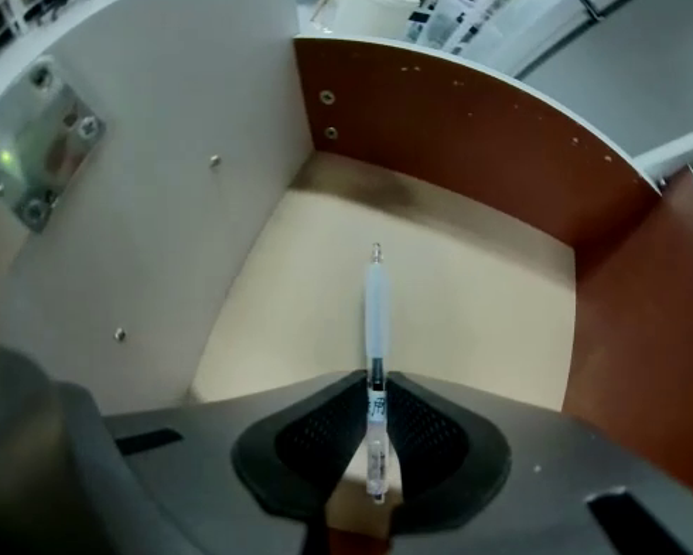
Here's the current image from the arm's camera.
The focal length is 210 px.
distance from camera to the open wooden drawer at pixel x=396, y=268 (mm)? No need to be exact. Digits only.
148
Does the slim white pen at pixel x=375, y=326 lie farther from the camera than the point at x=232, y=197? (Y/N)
N
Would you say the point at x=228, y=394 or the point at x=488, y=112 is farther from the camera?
point at x=228, y=394
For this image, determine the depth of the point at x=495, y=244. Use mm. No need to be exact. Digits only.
143
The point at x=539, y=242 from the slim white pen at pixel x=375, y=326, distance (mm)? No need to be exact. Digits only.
163
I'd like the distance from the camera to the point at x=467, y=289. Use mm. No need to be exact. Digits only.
137
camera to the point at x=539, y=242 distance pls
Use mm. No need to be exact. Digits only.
138
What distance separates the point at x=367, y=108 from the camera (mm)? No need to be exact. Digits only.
126
